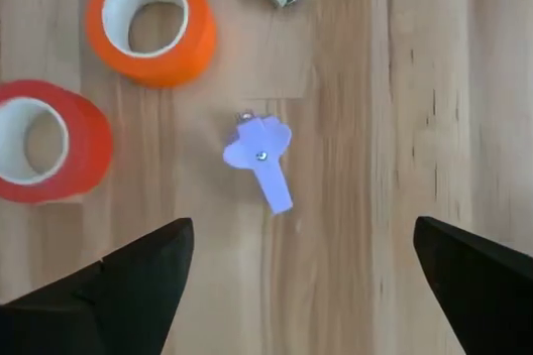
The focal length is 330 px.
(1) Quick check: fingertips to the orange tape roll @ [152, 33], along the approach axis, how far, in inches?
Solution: 4.3 inches forward.
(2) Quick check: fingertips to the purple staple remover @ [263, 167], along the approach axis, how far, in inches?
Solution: 2.0 inches forward.
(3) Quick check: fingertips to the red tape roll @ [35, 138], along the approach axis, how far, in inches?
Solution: 3.4 inches forward.
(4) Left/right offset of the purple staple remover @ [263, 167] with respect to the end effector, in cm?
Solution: For the purple staple remover @ [263, 167]: 1.8 centimeters left.
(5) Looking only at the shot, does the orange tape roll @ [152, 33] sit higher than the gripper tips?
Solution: Yes.
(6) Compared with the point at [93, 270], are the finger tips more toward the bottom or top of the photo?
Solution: The finger tips are closer to the top edge than the point at [93, 270].
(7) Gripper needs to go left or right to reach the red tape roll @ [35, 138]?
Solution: Left, that's it.
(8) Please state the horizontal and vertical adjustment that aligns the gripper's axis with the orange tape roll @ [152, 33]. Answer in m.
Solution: In gripper coordinates, pointing the fingers straight at the orange tape roll @ [152, 33] calls for a shift of 0.083 meters left and 0.066 meters up.
